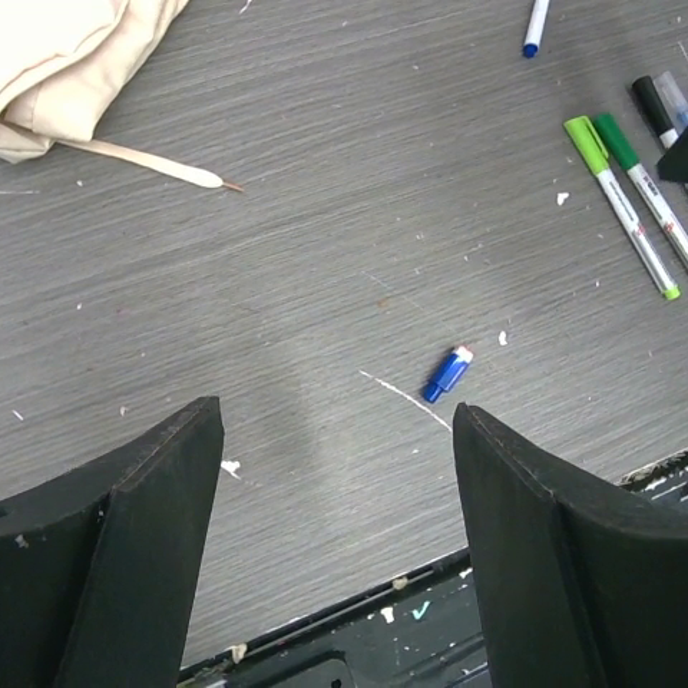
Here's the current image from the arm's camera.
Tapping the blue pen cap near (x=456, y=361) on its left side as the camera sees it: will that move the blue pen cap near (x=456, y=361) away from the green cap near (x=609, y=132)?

no

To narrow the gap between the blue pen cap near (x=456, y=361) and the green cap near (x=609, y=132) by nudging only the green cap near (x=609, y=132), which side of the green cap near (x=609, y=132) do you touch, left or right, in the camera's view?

right

